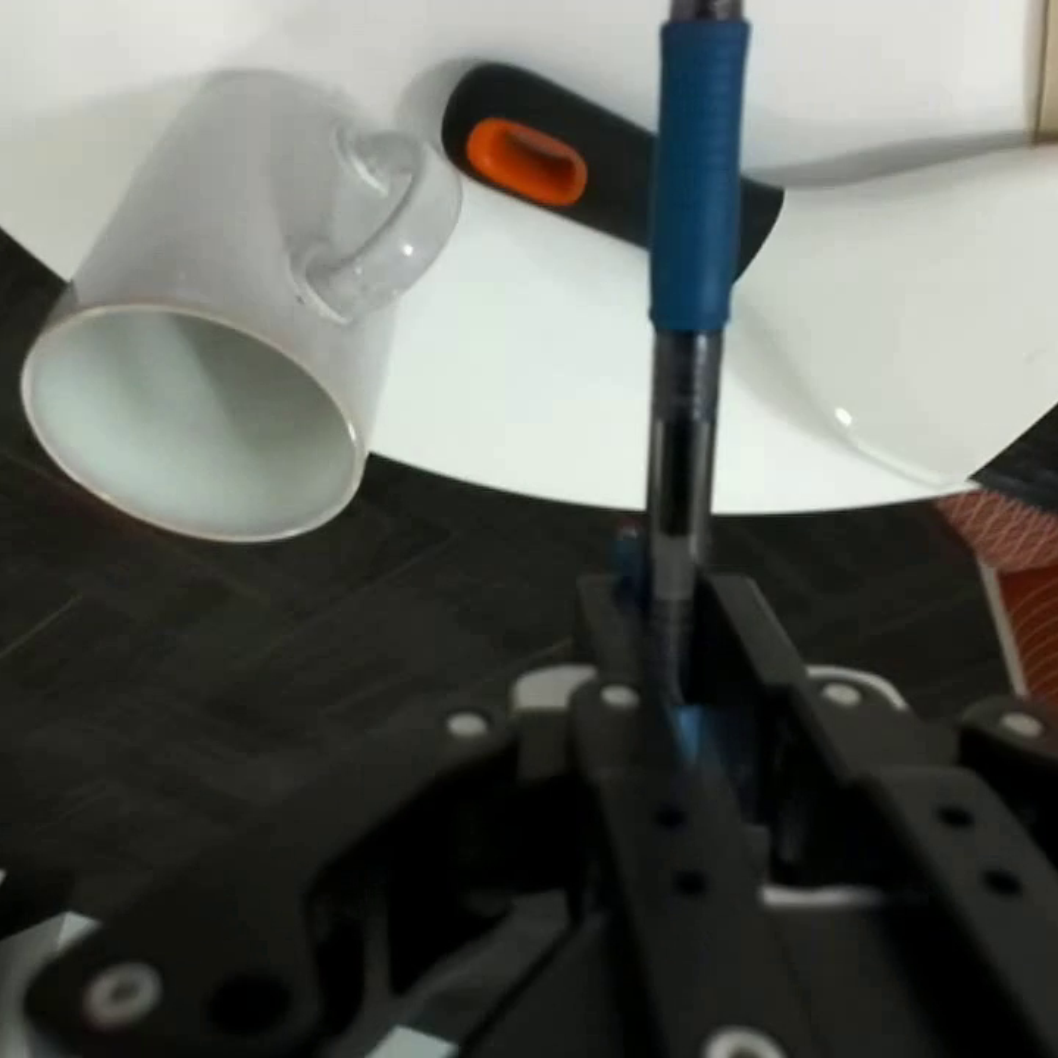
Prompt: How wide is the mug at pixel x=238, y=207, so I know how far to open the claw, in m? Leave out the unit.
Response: 0.083

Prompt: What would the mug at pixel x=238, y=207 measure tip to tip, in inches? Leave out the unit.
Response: 5.5

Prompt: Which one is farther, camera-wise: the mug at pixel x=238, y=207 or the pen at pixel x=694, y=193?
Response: mug

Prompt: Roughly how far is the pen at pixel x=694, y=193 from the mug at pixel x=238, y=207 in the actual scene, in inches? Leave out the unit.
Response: 6.8

